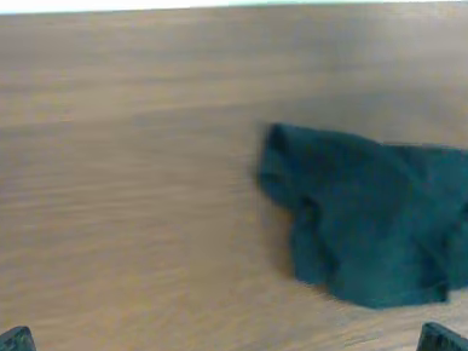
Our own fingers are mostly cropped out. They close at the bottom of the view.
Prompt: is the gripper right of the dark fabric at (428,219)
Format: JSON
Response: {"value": false}

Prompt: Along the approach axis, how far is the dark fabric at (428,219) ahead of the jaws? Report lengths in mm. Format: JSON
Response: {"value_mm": 259}

